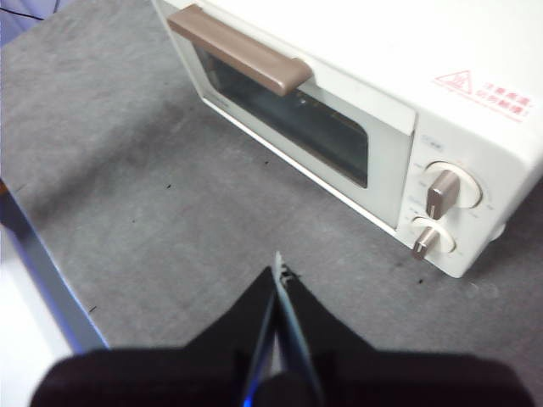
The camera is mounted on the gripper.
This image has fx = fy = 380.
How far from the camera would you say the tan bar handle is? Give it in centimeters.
Around 25.8 cm
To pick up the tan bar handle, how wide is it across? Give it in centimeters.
Around 2.5 cm
